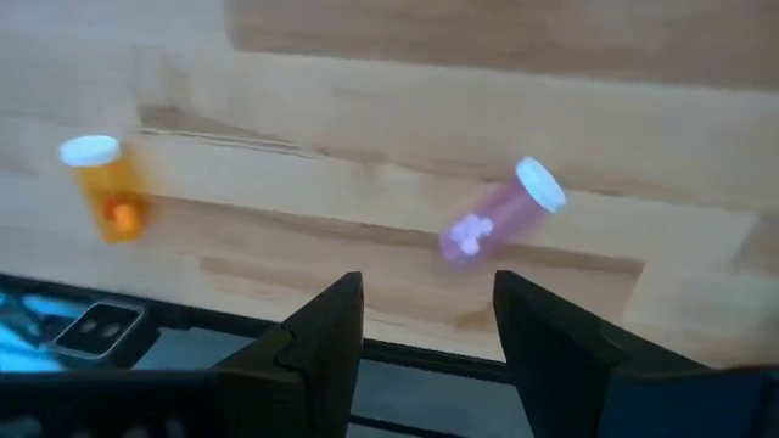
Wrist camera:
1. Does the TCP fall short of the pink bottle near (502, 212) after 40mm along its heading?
yep
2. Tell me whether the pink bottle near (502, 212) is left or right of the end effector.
right
